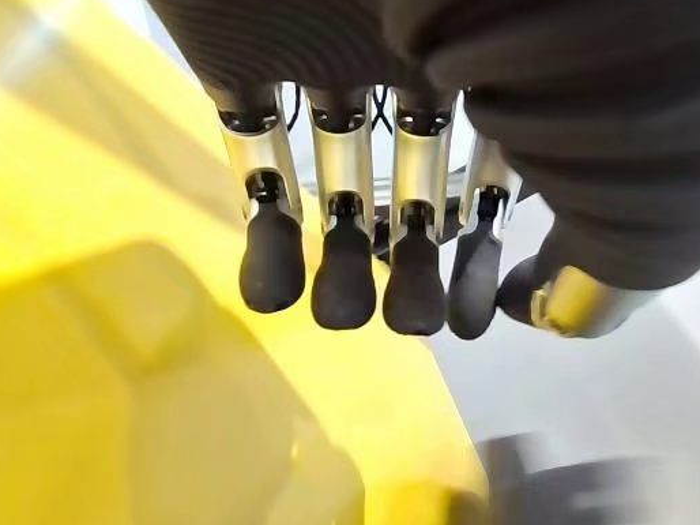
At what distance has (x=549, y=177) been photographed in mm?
65

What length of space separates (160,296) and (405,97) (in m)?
0.11

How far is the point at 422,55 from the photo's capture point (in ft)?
0.20

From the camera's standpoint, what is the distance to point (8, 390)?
0.12 meters

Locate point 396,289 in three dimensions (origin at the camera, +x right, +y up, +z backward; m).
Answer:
(0.013, -0.008, -0.117)

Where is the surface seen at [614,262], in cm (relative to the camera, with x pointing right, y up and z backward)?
(4.7, 0.0, -7.4)

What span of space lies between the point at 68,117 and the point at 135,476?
0.445 ft

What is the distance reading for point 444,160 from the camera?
0.12m

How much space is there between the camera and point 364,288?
0.12 m

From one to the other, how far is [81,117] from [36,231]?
0.06 m

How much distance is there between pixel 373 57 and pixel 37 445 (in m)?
0.12

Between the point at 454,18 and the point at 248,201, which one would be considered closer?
the point at 454,18

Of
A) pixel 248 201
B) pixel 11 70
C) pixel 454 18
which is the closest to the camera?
pixel 454 18

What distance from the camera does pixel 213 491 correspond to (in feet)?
0.44

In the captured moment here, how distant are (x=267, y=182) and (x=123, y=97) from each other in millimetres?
119

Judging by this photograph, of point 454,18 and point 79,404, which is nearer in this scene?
point 454,18

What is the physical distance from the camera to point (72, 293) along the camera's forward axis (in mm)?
141

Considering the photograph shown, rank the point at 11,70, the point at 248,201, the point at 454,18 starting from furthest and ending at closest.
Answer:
the point at 11,70 → the point at 248,201 → the point at 454,18

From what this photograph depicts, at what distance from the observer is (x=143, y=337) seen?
5.78 inches

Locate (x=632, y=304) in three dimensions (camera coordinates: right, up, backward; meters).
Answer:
(0.058, -0.009, -0.084)

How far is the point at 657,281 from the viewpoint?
74 mm

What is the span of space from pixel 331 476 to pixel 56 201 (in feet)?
0.46

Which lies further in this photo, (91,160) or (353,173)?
(91,160)
